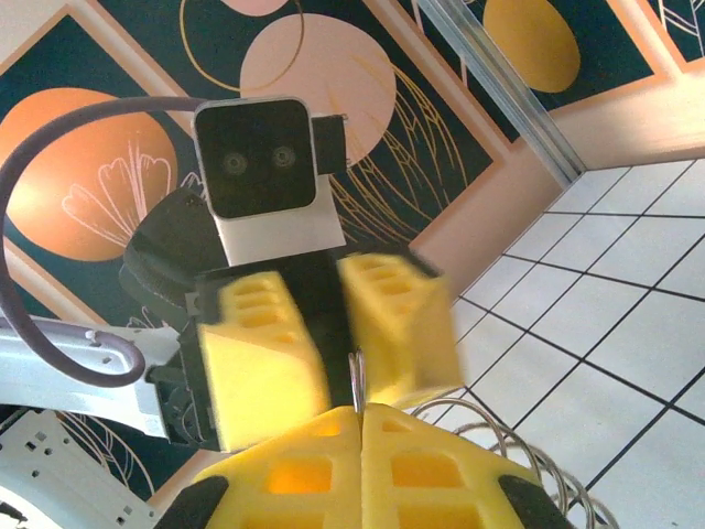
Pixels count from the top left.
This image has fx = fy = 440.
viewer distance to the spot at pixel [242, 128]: 16.0 centimetres.
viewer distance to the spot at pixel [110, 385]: 26.2 centimetres.
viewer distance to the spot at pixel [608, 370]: 39.6 centimetres.
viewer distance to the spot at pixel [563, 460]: 36.3 centimetres.
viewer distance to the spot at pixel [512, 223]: 78.3 centimetres.
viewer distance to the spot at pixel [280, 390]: 10.0 centimetres.
